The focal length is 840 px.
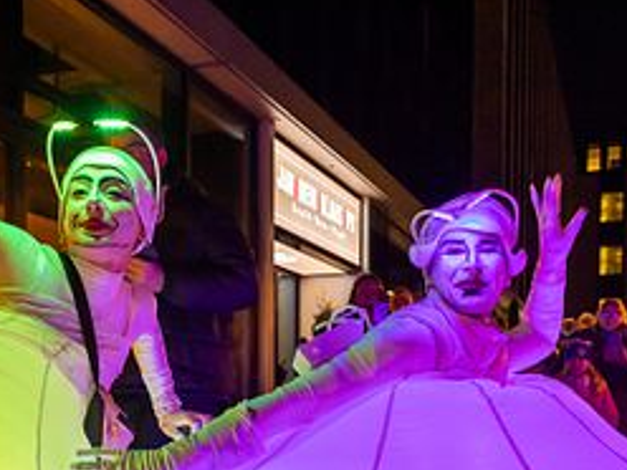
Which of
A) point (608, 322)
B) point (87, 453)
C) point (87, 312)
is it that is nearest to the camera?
point (87, 453)

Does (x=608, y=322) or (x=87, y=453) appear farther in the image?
(x=608, y=322)

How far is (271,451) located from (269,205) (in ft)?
27.3

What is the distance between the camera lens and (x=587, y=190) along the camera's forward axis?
57.5m

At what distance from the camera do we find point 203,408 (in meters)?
3.98

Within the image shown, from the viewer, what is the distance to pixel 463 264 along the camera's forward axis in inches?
79.7

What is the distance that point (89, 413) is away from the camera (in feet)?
7.23

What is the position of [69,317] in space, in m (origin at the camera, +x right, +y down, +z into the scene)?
(-0.62, 0.22, 2.14)

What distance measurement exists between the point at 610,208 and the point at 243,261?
58996mm

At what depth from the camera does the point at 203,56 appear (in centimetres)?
852

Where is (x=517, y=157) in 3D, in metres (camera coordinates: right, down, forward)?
(6.44, -2.31, 26.75)

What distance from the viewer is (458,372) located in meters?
1.94

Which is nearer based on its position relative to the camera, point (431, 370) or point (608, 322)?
point (431, 370)

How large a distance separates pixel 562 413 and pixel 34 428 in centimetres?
110

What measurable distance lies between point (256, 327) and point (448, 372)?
800cm

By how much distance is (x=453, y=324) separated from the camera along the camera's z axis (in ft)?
6.57

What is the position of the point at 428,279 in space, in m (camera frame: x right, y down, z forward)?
(0.29, 0.12, 2.10)

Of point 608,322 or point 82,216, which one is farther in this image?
point 608,322

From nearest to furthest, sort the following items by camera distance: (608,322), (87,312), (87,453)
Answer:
(87,453)
(87,312)
(608,322)

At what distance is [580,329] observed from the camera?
9111 millimetres

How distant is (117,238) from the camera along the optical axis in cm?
225

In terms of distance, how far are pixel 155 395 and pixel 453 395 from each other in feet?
4.24

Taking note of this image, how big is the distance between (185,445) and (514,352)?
3.66ft
